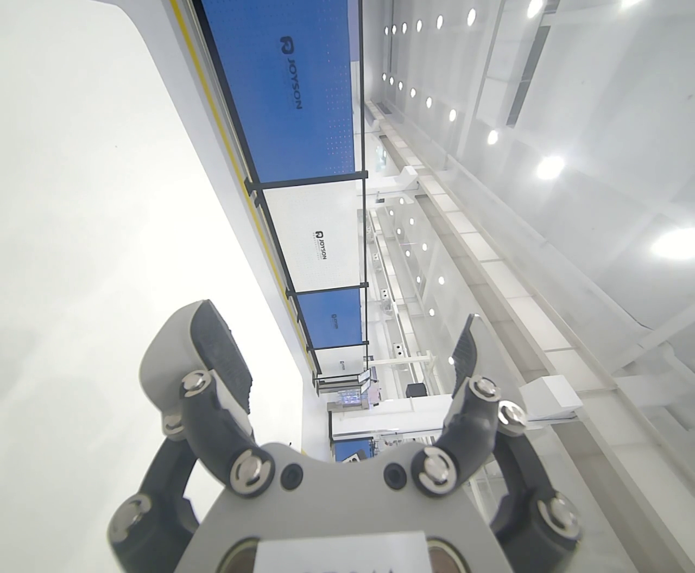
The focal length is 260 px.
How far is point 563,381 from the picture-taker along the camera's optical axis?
3119 mm

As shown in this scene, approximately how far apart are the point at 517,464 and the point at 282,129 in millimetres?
2407

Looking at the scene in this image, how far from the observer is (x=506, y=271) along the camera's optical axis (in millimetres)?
4012

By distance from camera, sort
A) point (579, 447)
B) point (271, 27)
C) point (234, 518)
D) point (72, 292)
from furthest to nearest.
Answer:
point (579, 447) > point (271, 27) > point (72, 292) > point (234, 518)

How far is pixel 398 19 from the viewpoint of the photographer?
16.534 ft

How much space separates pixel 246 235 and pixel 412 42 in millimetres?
5844

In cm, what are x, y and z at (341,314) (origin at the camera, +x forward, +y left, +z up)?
(331.9, 2.0, -15.8)

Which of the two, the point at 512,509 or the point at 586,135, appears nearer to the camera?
the point at 512,509

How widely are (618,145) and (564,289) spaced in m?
1.64

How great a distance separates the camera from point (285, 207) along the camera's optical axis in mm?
2332

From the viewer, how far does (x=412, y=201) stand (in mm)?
5741

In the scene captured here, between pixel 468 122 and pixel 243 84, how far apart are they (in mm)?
3909

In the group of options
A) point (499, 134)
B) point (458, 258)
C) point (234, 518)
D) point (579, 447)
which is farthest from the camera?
point (458, 258)

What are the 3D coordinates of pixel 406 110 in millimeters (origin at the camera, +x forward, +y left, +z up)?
(5619, -1464, 4461)

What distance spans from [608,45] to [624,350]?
304.1 centimetres

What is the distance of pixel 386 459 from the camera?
0.200ft

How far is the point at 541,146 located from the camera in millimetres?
3017

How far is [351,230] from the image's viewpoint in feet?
8.29

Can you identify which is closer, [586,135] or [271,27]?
[271,27]

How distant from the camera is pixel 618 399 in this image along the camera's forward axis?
2924mm

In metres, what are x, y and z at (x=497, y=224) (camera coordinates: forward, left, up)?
(3.993, -2.511, 1.298)

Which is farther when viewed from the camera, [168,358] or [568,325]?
[568,325]

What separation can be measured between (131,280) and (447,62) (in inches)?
237.69
